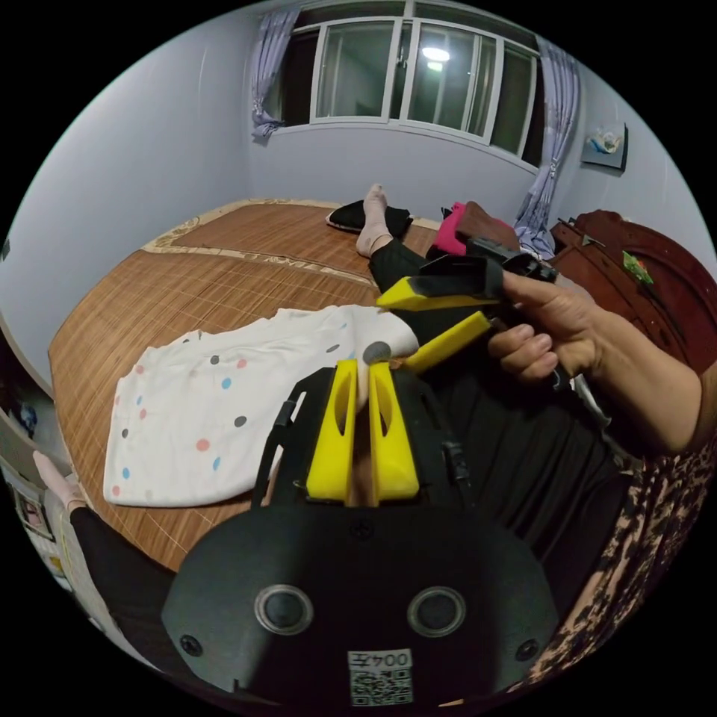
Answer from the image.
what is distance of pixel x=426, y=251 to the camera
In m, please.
0.930 meters

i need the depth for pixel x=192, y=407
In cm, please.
36.1 centimeters

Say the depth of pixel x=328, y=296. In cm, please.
64.9 centimeters

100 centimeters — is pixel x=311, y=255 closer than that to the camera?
yep

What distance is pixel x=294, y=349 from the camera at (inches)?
18.2 inches

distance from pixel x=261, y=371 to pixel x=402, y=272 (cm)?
48.2 centimeters

